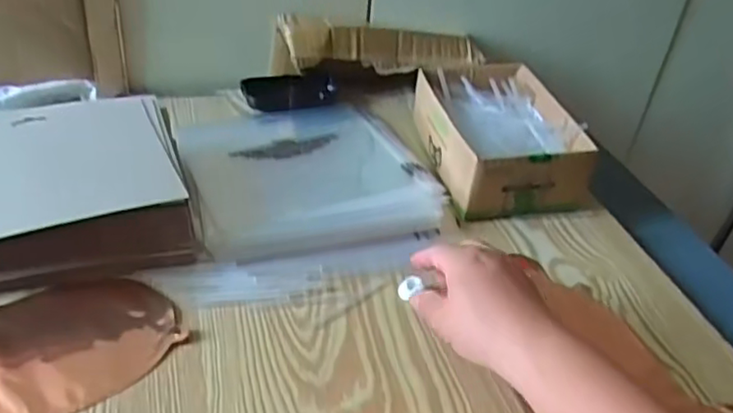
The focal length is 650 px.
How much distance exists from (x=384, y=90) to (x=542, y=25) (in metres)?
0.396

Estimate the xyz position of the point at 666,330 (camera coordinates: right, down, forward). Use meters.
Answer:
(0.241, 0.099, 0.520)

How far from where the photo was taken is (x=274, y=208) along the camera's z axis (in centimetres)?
62.7

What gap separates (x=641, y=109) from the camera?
105.5 centimetres

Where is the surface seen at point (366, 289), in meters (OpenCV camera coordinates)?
(0.000, 0.068, 0.536)

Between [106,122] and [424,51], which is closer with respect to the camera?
[106,122]

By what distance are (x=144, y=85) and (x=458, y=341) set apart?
54.2 cm

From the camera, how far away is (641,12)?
0.981m

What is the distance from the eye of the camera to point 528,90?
28.64 inches

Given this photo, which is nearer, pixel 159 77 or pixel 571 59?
pixel 159 77

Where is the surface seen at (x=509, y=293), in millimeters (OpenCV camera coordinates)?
(88, 53, 399)

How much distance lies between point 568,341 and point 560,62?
827 mm

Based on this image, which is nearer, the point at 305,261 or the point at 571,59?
the point at 305,261

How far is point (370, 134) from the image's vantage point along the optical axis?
2.313 feet

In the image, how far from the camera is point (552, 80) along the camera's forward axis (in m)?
1.109

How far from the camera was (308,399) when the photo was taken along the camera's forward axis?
17.48 inches

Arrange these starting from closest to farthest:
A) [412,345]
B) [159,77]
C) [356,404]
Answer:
[356,404]
[412,345]
[159,77]

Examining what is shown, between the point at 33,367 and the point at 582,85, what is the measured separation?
92.6 cm

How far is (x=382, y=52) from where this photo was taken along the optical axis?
0.795 m

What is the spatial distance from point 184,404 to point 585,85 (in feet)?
2.885

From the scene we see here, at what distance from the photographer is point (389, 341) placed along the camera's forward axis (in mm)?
492

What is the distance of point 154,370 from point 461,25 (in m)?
0.856

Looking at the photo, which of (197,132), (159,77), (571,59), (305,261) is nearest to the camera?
(305,261)
